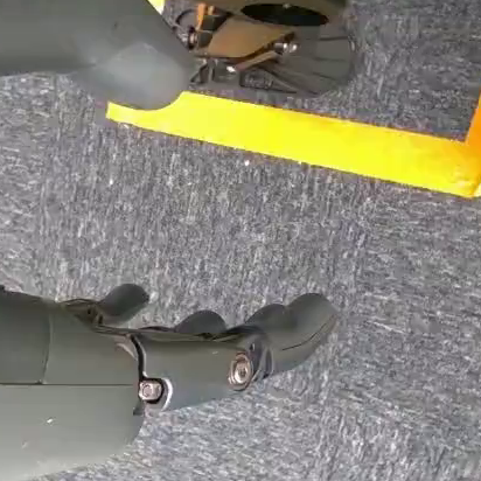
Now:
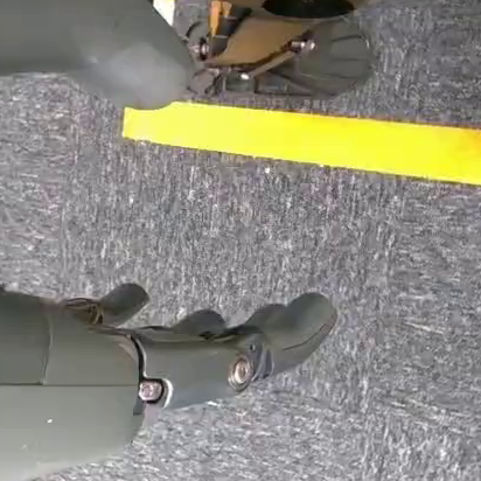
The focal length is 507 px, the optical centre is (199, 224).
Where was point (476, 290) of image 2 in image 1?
[438, 294]
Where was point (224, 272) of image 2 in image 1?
[197, 259]
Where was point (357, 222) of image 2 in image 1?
[330, 220]
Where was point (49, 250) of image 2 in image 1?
[26, 225]
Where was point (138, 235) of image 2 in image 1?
[115, 217]
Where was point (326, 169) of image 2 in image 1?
[303, 167]
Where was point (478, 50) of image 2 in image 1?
[459, 62]
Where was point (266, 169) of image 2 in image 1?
[246, 162]
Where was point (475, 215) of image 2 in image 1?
[443, 222]
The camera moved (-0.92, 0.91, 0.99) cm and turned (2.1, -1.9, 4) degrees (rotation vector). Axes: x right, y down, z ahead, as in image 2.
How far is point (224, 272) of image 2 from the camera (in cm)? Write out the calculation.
Match in image 1: (197, 259)
Lens distortion: small
Corrected for the turn = (197, 259) rotated by (-2.1, 1.9, -4) degrees = (217, 277)
Disparity in x = 217 - 224 = -7 px, too small to triangulate
Depth by eye ≈ 71.5 cm
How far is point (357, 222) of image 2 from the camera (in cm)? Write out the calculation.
Match in image 1: (330, 220)
Lens distortion: small
Corrected for the turn = (330, 220) rotated by (-2.1, 1.9, -4) degrees = (348, 229)
Disparity in x = 348 - 357 = -9 px, too small to triangulate
Depth by eye ≈ 63.6 cm
